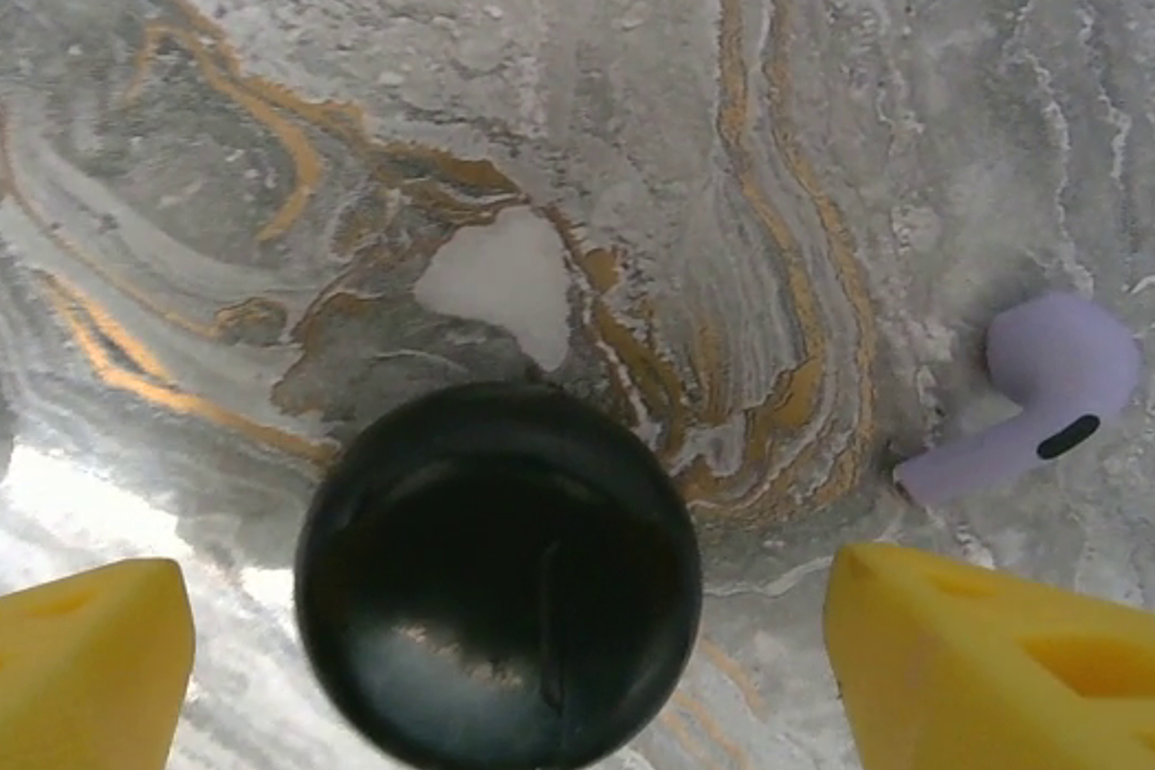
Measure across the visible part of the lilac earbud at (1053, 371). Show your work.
True span: about 2.8 cm
Opposite edges: (976, 491), (1097, 304)
Span in pixels = sqrt((1097 - 976)^2 + (491 - 304)^2) = 223 px
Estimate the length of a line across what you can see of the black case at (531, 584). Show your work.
True span: about 4.7 cm
Opposite edges: (295, 584), (700, 584)
Span in pixels = 700 - 295 = 405 px
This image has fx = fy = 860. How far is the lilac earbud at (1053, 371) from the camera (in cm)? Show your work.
Depth = focal length * true span / span in pixels = 860 * 2.8 / 223 = 10.8 cm
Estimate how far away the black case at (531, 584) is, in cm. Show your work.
Depth = focal length * true span / span in pixels = 860 * 4.7 / 405 = 10.0 cm
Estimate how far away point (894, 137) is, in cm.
10.9
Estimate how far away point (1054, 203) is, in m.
0.111
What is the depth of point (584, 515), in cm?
9.5
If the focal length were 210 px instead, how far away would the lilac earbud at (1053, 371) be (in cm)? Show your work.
Depth = focal length * true span / span in pixels = 210 * 2.8 / 223 = 2.6 cm
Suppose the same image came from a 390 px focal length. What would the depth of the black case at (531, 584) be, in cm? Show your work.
Depth = focal length * true span / span in pixels = 390 * 4.7 / 405 = 4.5 cm
